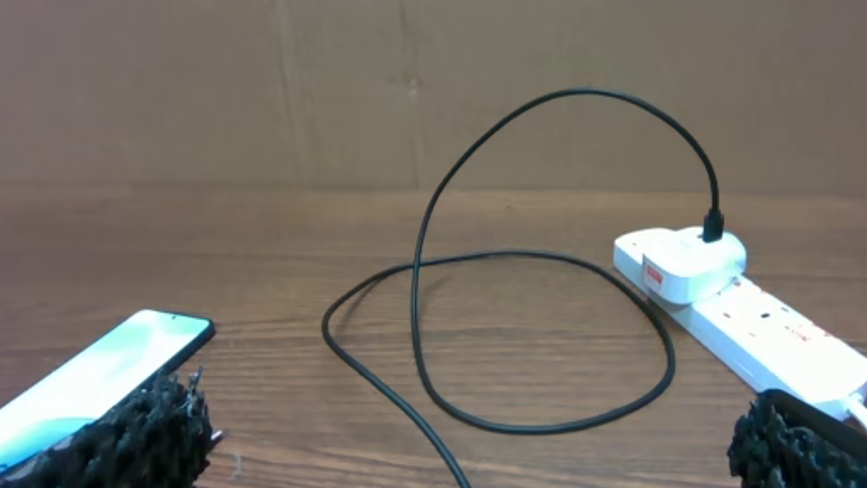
Question: If each half of the frame held a separate inventory, which half's inventory, left or right, would be missing the phone?
A: left
B: right
Answer: B

Question: Would packing the phone away shrink the tally of items left of the gripper in the camera's view?
A: yes
B: no
Answer: A

Question: To centre the power strip in the photo, should the camera be panned right or left?
A: left
B: right
Answer: B

Question: If the robot grabbed at the view's centre and missed the power strip, on which side of the power strip did that attempt land, left or right?
A: left
B: right
Answer: A

